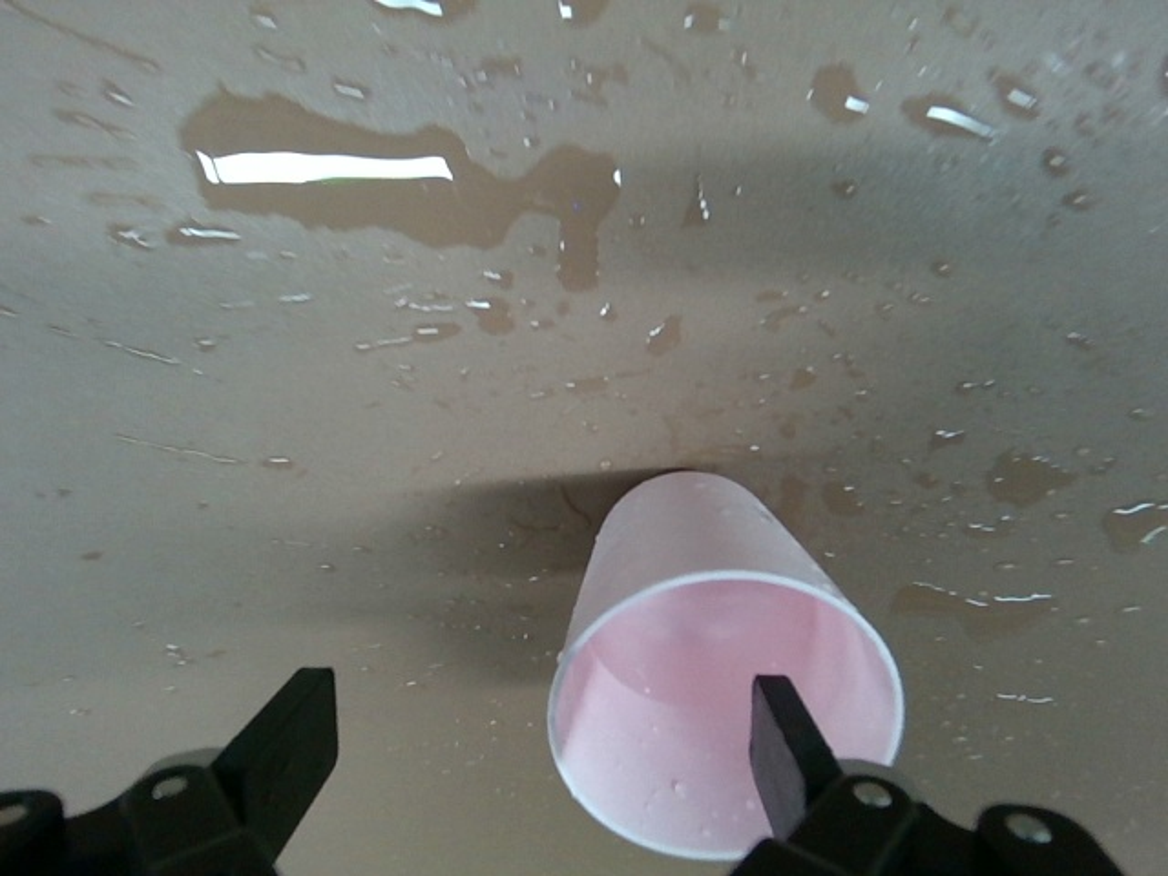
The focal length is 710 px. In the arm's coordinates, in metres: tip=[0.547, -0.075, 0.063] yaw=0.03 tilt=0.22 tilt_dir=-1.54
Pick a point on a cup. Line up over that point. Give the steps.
Cup: at (703, 597)
Going straight down, the gripper lands at: (545, 713)
Offset right in the image: about 0.047 m
Offset up in the image: about -0.007 m (measured parallel to the ground, though from here the point appears above the landing spot)
Image right, in the arm's axes = (cos(yaw), sin(yaw)) = (cos(0.03), sin(0.03)) = (1.000, 0.030)
Image up, in the arm's axes = (-sin(yaw), cos(yaw)) = (-0.030, 1.000)
Move = offset right * image right + offset up * image up = 0.047 * (1.000, 0.030) + (-0.007) * (-0.030, 1.000) = (0.047, -0.006) m
Goal = tip + move = (0.547, -0.075) + (0.047, -0.006) = (0.594, -0.081) m
Distance to move = sqrt(0.047^2 + (-0.006)^2) = 0.047 m
Lined up before the move (within 0.02 m)? 0.047 >= 0.02, so no
